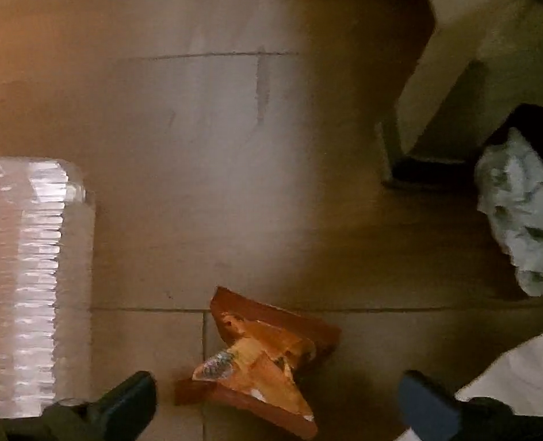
distance from camera to the spot at (248, 429)? No need to be exact.
17 centimeters from the camera.
Depth estimate for the spot at (459, 207), please. No need to be exact.
Somewhere near 20 centimeters.
How do the spot at (431, 75) and the spot at (208, 297) compare, which is closer to the camera?
Pretty sure it's the spot at (431, 75).
How far is the spot at (70, 421) from where the picture was taken? No need to be exact.
Around 8 centimeters.
